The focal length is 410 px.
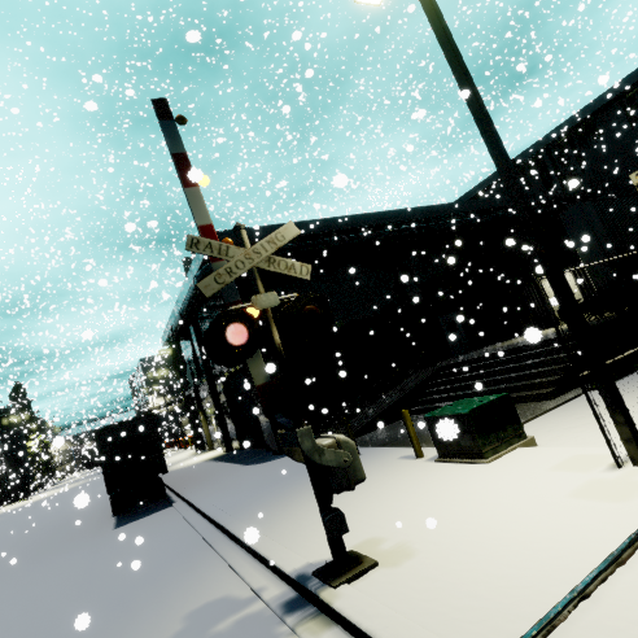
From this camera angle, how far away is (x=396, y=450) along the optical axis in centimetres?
1213

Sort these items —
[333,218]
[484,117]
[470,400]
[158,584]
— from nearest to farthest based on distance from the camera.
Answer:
[484,117]
[158,584]
[470,400]
[333,218]

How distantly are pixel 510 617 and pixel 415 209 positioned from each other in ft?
78.2

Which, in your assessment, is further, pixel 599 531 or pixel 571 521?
pixel 571 521

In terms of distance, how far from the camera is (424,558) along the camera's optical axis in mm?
5459

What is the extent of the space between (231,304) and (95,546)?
12.0m

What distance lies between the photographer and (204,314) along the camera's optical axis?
2664cm

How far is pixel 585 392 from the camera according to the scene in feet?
21.4

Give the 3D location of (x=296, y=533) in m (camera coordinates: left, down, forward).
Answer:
(0.46, 3.95, 7.82)

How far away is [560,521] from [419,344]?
61.7 ft

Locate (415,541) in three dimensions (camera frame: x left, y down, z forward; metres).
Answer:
(-1.31, 3.08, 6.00)

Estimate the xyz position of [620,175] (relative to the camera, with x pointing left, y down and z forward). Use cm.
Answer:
(-2224, -1070, 3198)

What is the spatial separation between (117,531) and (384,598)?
13.2 metres

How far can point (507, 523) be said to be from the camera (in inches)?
225

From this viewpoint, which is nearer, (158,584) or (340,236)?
(158,584)

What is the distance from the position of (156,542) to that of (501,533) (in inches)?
376

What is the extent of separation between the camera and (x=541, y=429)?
33.6 ft

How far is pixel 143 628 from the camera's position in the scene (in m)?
6.50

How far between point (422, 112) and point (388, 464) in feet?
26.6

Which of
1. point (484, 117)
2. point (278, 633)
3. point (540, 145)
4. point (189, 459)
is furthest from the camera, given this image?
point (540, 145)

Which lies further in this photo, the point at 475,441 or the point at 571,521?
the point at 475,441

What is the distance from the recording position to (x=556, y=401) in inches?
486

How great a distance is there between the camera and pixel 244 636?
214 inches
